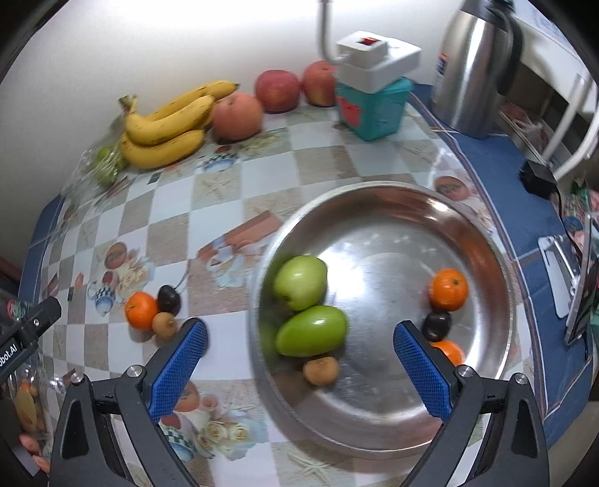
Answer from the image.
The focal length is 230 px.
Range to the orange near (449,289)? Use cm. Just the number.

15.7

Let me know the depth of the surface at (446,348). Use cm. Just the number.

13.7

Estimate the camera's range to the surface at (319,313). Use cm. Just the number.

16.1

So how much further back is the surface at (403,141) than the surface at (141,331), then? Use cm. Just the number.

7.6

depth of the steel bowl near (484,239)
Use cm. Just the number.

16.8

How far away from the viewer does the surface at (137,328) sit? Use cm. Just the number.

17.7

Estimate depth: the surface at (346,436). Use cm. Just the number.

12.3

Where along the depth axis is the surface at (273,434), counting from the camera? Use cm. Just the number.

14.6

